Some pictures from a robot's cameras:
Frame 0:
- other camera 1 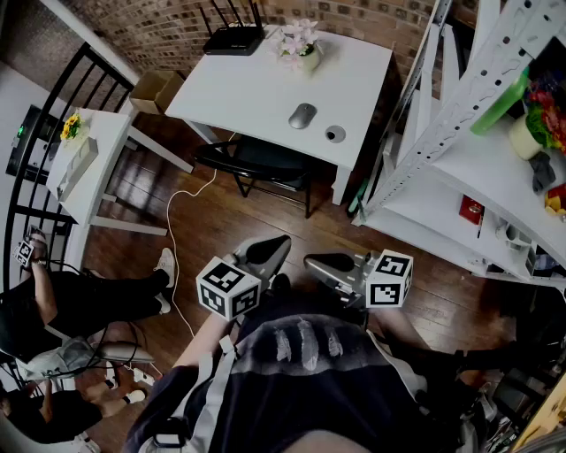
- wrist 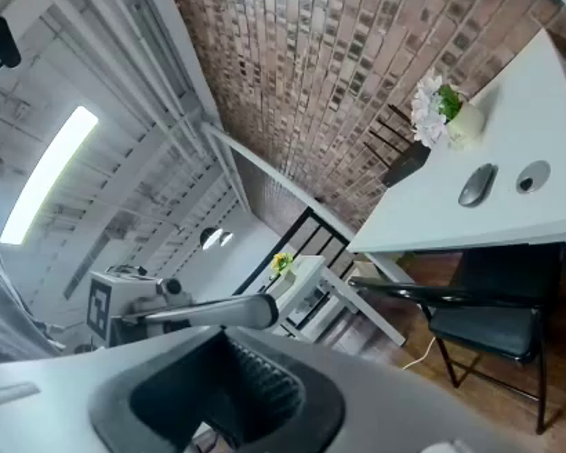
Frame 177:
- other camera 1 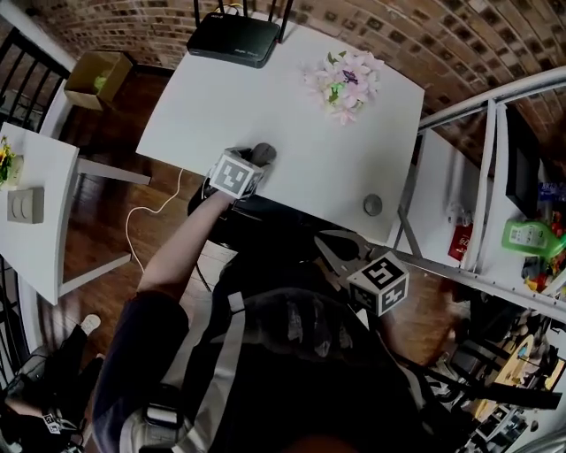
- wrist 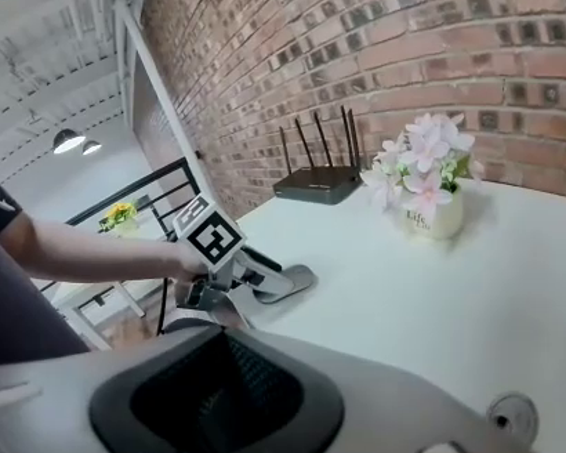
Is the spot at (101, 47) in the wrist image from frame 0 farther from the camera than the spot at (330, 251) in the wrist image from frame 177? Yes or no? yes
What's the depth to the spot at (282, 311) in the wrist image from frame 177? 0.33 metres
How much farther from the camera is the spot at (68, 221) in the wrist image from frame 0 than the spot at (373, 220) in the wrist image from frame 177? 1.23 metres
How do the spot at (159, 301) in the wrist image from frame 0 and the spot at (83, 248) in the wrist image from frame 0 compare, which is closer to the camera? the spot at (159, 301) in the wrist image from frame 0
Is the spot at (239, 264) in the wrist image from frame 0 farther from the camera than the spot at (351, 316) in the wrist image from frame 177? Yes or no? yes
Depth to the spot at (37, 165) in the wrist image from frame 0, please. 0.71 metres
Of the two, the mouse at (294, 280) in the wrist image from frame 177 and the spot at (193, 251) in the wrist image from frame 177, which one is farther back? the mouse at (294, 280) in the wrist image from frame 177
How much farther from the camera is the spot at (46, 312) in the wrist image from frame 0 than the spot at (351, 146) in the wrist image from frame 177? 1.17 metres
